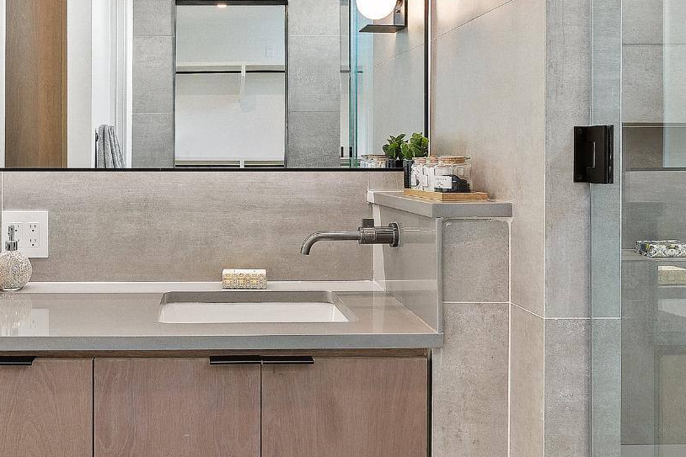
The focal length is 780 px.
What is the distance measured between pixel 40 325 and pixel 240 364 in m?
0.42

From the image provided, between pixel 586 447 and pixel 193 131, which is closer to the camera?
pixel 586 447

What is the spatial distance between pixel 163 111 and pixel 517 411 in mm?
1104

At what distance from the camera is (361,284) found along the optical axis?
2132mm

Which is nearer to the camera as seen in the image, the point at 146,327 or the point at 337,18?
the point at 146,327

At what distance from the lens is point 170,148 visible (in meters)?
2.02

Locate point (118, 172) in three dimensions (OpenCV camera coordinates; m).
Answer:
(-0.60, -0.15, 2.00)

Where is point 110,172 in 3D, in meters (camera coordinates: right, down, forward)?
(-0.62, -0.15, 2.00)

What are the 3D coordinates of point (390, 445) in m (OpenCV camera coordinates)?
(0.08, 0.43, 1.64)

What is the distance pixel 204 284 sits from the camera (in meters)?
2.05

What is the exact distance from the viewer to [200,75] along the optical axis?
2021 millimetres

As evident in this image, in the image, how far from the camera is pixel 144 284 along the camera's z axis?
2032mm

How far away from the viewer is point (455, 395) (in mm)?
1664

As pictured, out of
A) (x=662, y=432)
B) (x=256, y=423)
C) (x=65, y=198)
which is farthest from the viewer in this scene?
(x=65, y=198)

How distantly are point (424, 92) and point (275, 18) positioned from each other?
0.45 m

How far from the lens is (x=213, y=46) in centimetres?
203

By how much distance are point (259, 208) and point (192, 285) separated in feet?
0.88

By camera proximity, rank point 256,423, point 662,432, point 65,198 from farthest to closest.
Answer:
point 65,198 > point 256,423 > point 662,432

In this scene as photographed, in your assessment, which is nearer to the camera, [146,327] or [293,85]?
[146,327]

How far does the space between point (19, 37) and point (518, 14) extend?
1243 mm

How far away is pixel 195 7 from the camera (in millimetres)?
2018

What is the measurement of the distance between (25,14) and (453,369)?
1.36 metres

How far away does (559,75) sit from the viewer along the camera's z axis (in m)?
1.41
